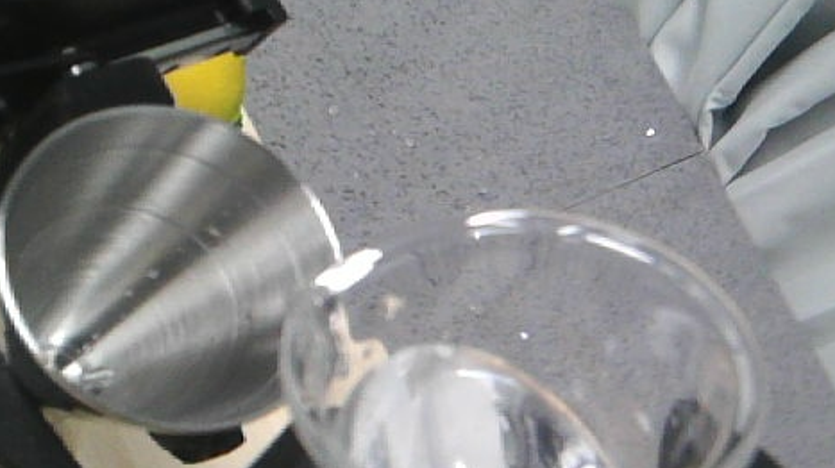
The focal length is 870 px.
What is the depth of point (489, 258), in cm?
10.9
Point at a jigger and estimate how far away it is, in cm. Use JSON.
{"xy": [158, 242], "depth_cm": 12.6}
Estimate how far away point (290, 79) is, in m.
0.392
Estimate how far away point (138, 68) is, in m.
0.151
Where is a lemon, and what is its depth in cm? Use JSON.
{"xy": [206, 88], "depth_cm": 28.0}
